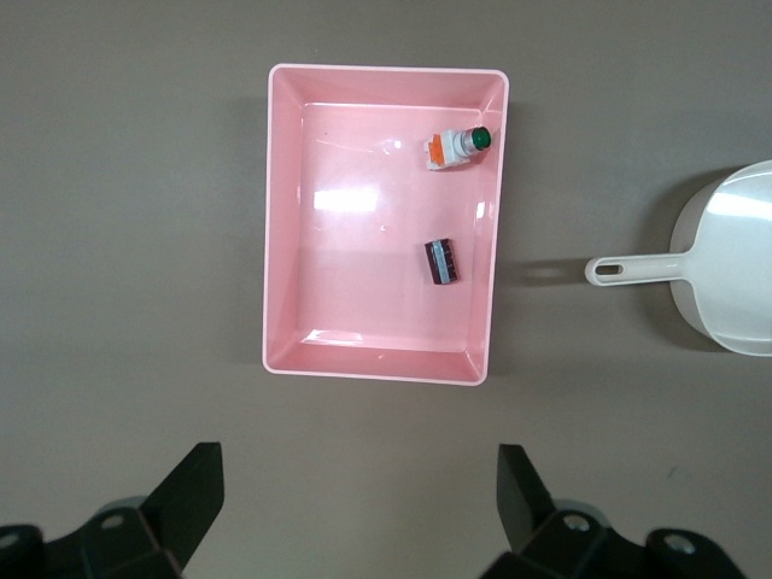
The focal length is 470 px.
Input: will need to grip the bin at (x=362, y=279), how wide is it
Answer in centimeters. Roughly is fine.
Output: approximately 25cm
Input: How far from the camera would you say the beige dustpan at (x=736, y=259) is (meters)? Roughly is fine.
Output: approximately 0.57m
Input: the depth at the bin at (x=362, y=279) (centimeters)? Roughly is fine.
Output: approximately 59cm
